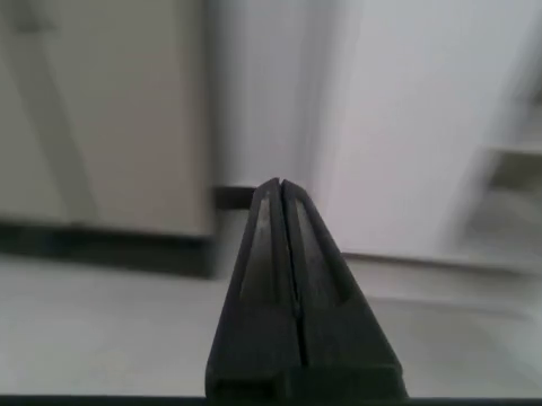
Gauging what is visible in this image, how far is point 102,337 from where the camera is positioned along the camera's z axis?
0.674m

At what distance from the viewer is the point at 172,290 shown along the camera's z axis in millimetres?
753

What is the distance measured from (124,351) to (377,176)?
0.540 meters

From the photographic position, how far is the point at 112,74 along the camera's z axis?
0.484 m

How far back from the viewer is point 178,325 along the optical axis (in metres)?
0.699

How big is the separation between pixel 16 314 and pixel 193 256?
14.48 inches

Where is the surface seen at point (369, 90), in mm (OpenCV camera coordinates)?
(124, -143, 478)

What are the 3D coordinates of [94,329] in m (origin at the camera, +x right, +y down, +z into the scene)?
(-0.340, 0.244, 0.684)

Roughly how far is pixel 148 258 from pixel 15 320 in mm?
279

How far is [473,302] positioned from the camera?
73.0 cm

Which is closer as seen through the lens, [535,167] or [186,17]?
[186,17]

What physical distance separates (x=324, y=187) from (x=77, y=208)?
0.445 meters

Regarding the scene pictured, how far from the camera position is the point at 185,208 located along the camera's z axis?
24.96 inches

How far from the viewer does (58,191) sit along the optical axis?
2.080 ft

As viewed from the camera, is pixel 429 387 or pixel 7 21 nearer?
pixel 7 21

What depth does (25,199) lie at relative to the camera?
2.153ft

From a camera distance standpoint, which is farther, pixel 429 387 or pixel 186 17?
pixel 429 387

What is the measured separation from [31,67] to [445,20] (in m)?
0.524

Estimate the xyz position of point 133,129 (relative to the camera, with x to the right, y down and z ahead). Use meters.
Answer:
(-0.204, -0.109, 0.536)

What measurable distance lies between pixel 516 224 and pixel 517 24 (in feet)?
1.450

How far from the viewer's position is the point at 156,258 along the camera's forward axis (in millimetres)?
782
